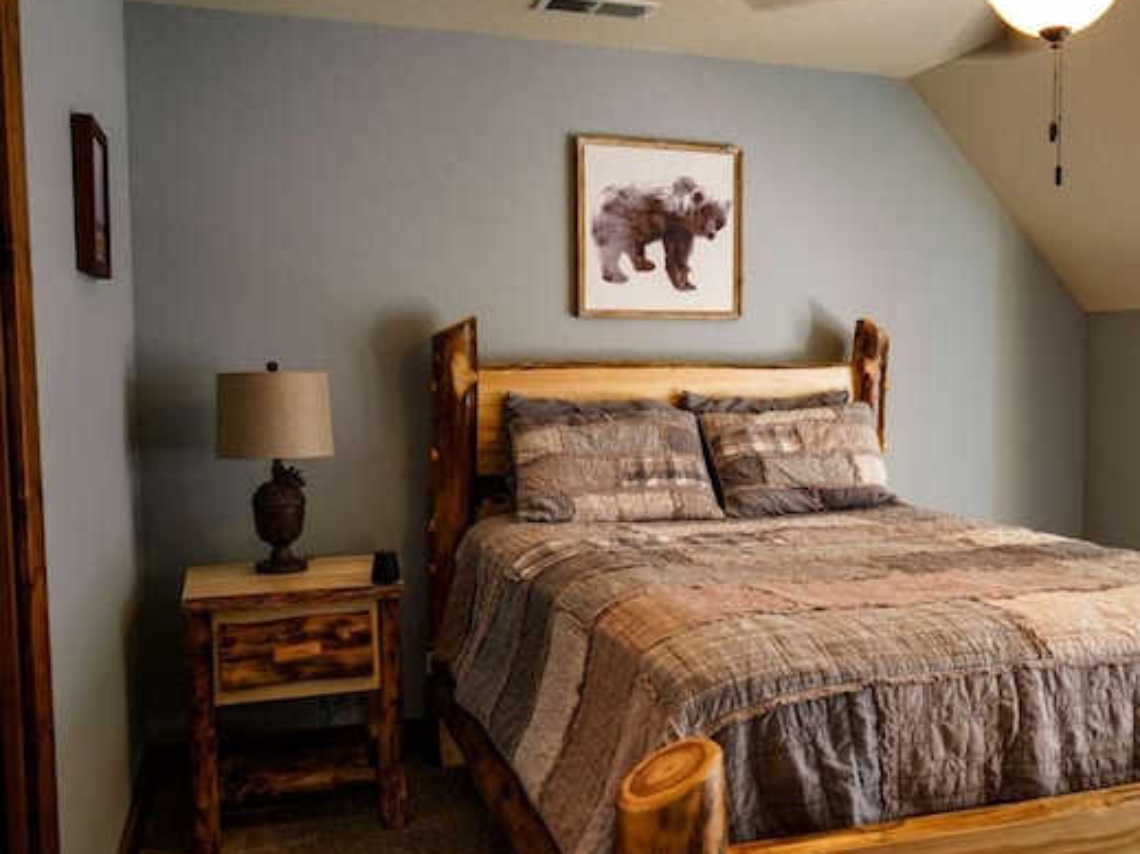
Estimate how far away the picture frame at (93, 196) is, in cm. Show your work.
Endpoints: (87, 113), (95, 279)
True span ≈ 33.4 cm
Span in the image = sqrt((95 - 87)^2 + (279 - 113)^2) = 166 px
Focal length ≈ 1200 px
Depth = focal length * true span / span in the image = 1200 * 33.4 / 166 = 241.4 cm
